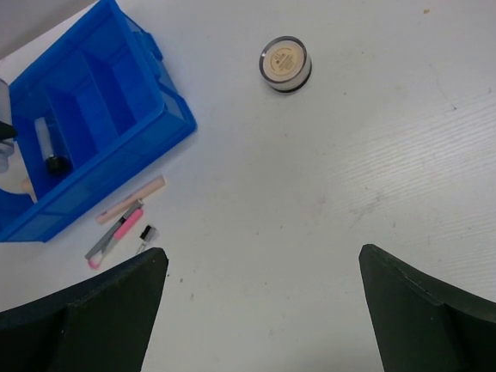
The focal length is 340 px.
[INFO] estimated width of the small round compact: 61 mm
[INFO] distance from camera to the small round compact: 414 mm
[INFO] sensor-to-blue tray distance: 481 mm
